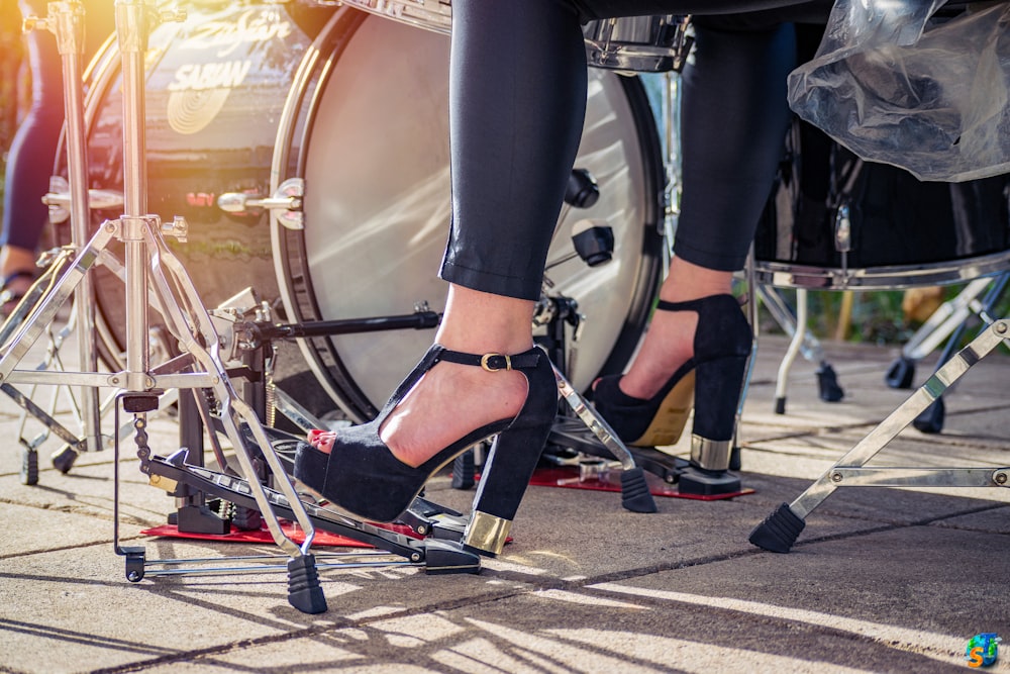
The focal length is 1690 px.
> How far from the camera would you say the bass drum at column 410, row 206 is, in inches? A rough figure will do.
83 inches
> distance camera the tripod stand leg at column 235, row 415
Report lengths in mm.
1533 millimetres
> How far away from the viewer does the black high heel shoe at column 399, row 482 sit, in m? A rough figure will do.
1.52 metres
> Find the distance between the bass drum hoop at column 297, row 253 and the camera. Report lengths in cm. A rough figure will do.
200 centimetres
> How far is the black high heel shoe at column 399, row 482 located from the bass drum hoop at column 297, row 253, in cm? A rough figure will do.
55 centimetres
